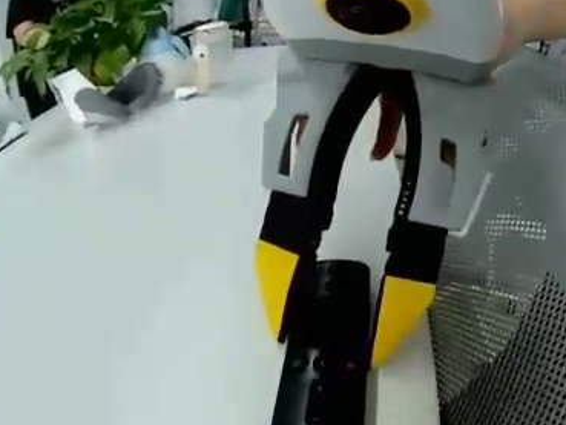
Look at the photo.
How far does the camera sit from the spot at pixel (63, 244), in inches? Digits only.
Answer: 9.4
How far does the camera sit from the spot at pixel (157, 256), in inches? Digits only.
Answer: 8.4
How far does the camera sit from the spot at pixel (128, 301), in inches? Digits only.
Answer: 7.1
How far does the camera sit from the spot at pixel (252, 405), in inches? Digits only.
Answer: 4.9
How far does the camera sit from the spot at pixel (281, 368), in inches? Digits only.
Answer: 5.5
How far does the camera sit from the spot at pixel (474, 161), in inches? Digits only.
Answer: 4.0
